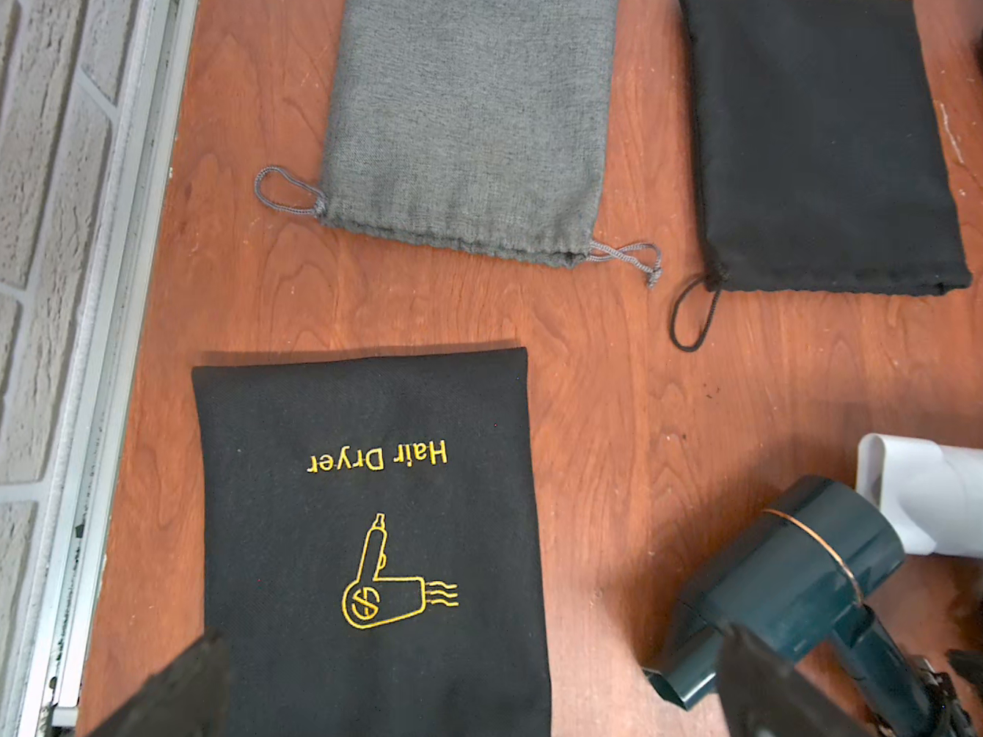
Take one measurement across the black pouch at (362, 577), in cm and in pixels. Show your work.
Actual span ~ 20.7 cm
Opposite edges: (205, 585), (540, 568)
Span in pixels = sqrt((540 - 205)**2 + (585 - 568)**2) = 335 px
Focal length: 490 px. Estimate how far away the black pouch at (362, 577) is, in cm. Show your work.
Depth = focal length * actual span / span in pixels = 490 * 20.7 / 335 = 30.3 cm
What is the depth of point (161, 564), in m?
0.305
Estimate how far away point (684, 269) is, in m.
0.365
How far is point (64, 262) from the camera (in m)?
0.327
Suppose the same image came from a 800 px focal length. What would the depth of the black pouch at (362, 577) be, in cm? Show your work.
Depth = focal length * actual span / span in pixels = 800 * 20.7 / 335 = 49.4 cm
